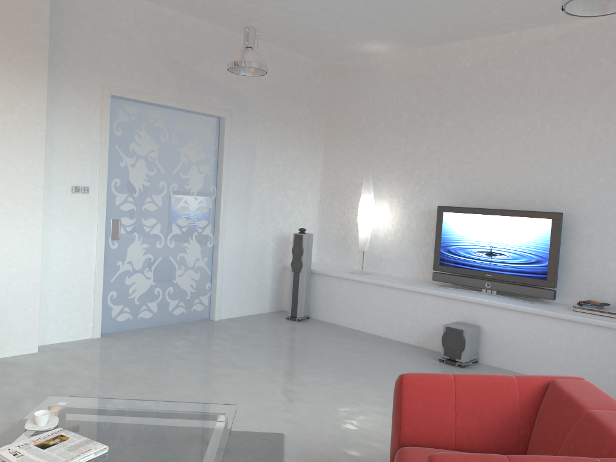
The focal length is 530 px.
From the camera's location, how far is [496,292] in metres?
5.89

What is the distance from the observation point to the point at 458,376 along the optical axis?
2.67 metres

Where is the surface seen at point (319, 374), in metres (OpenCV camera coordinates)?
(0.10, 1.27, 4.73)

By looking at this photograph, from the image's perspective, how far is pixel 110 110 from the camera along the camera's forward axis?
547cm

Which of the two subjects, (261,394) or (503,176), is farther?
(503,176)

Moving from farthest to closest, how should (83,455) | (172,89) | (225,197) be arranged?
(225,197) → (172,89) → (83,455)

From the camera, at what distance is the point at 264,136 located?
22.6 ft

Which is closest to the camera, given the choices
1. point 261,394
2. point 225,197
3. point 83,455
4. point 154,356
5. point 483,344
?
point 83,455

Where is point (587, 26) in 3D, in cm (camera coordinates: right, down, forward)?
(277, -203, 530)

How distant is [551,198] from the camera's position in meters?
5.53

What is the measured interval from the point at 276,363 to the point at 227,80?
3409 millimetres

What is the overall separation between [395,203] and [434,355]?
2.08 metres

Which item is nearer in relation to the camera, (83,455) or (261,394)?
(83,455)

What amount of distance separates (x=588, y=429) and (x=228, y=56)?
5532mm

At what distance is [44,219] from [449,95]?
4.61 meters

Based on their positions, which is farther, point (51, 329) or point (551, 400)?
point (51, 329)

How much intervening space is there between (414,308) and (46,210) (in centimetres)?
391

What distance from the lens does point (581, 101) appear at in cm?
533

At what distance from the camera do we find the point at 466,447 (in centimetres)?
255

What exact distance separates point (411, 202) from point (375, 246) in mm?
787

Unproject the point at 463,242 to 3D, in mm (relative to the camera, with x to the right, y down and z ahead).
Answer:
(1731, 131, 5939)

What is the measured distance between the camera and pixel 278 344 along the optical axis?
5.64 meters

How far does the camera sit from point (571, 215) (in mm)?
5391
